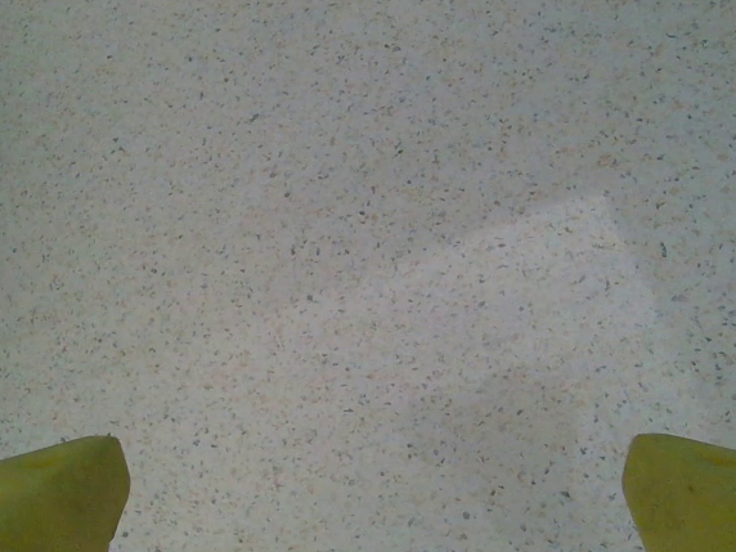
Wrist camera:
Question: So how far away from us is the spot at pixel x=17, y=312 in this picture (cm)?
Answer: 35.0 centimeters, roughly.

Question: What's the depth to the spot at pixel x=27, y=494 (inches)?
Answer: 2.7 inches.

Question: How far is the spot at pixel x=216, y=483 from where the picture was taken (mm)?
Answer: Roughly 291 millimeters.

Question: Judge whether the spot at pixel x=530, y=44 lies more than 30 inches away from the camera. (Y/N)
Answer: N

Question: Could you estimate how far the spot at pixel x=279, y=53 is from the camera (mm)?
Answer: I'd estimate 335 millimeters.

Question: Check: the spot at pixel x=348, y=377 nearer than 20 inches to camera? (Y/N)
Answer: Y

